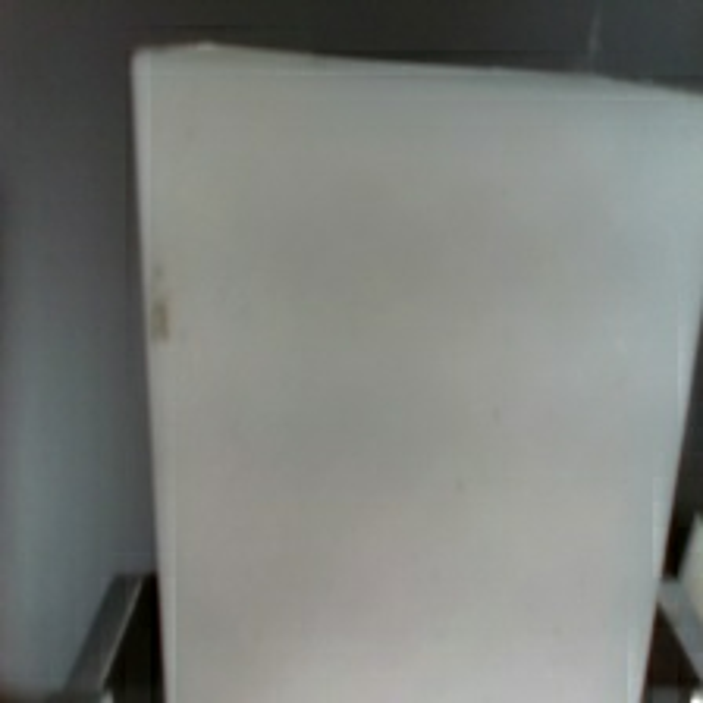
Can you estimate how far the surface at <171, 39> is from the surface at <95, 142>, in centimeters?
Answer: 4 cm.
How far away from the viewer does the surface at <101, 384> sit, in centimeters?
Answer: 22 cm.
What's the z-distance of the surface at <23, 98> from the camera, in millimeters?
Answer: 197 mm.
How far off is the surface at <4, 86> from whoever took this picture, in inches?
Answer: 8 in.
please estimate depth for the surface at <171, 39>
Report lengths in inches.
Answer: 8 in.
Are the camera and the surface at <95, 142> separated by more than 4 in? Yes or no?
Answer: Yes.
